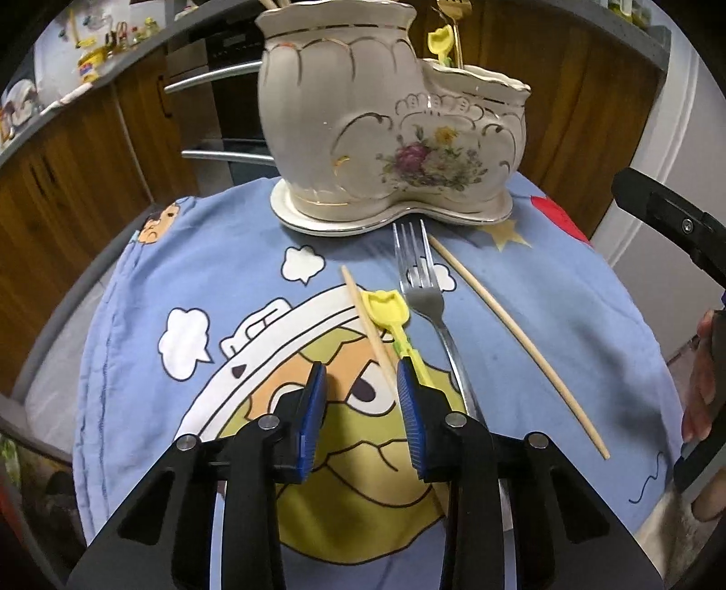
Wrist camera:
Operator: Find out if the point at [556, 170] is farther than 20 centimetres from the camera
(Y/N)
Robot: Y.
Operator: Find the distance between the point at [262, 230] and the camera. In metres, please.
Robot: That's 0.189 metres.
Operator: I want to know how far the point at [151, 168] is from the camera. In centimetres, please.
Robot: Estimated at 77.5 centimetres.
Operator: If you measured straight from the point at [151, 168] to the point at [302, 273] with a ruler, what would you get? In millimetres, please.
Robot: It's about 1117 millimetres.
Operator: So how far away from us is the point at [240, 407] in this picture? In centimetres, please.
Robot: The point at [240, 407] sits about 11.9 centimetres away.
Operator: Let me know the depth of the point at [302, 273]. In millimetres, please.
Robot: I'd say 171 millimetres.
